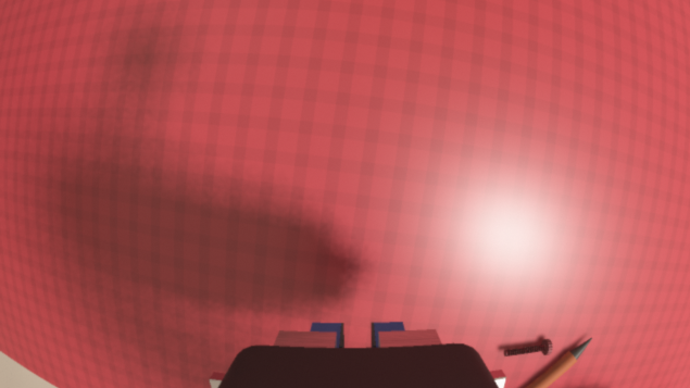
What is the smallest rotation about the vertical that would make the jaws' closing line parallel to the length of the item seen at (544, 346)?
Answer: 1°.
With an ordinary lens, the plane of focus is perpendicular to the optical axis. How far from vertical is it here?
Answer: 83°.
